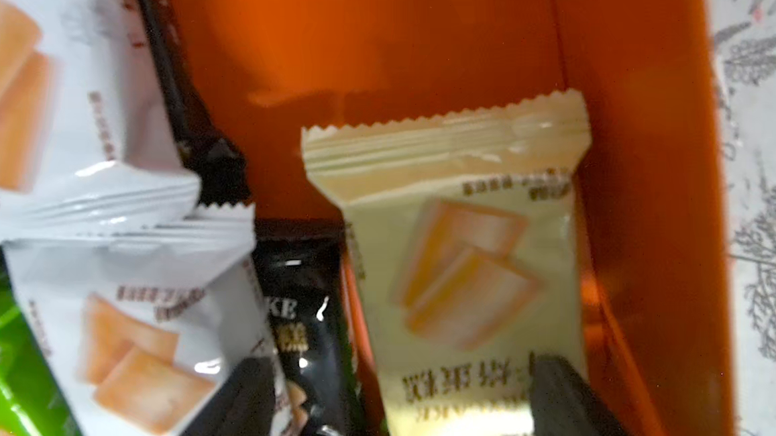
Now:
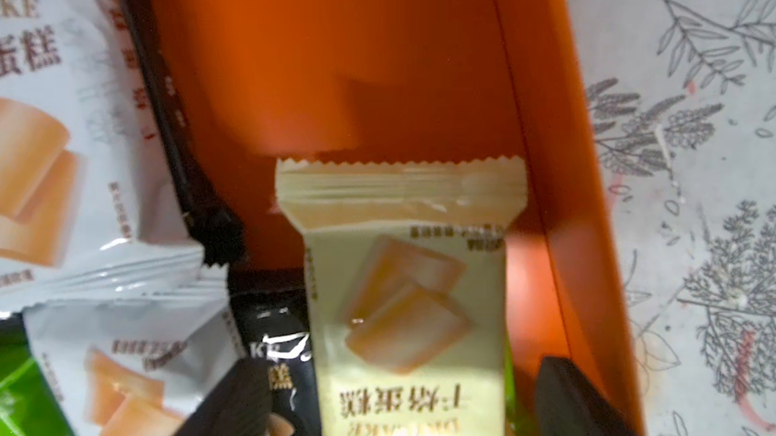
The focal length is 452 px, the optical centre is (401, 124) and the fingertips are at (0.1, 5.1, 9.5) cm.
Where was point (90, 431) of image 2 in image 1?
[82, 391]
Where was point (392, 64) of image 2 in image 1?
out of view
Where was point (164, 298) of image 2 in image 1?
[176, 241]
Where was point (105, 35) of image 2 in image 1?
out of view
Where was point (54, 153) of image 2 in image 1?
[23, 54]
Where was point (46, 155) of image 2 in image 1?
[13, 56]
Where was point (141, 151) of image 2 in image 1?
[128, 58]
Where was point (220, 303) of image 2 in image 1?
[242, 249]
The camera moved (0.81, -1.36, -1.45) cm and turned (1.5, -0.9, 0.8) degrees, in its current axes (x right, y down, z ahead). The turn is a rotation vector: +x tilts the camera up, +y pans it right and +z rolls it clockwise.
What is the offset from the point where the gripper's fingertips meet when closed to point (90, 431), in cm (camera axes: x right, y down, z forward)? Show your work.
Match in image 1: (82, 391)
Lens distortion: small, but non-square pixels can throw off triangulation
Depth by eye ~ 10.9 cm
Right of the camera ~ -7.5 cm
Down from the camera ~ 6.9 cm
From the fingertips = (right, down, depth) - fingertips = (-7.5, 6.9, 10.9) - (0.1, 5.1, 9.5) = (-7.6, 1.8, 1.4) cm
Between the fingers? no
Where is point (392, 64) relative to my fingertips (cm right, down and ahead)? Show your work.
Match in image 1: out of view, so can't triangulate
Depth by eye ~ 11.7 cm
Right of the camera ~ -0.2 cm
Down from the camera ~ -1.4 cm
From the fingertips = (right, down, depth) - fingertips = (-0.2, -1.4, 11.7) - (0.1, 5.1, 9.5) = (-0.3, -6.5, 2.2) cm
Between the fingers? no
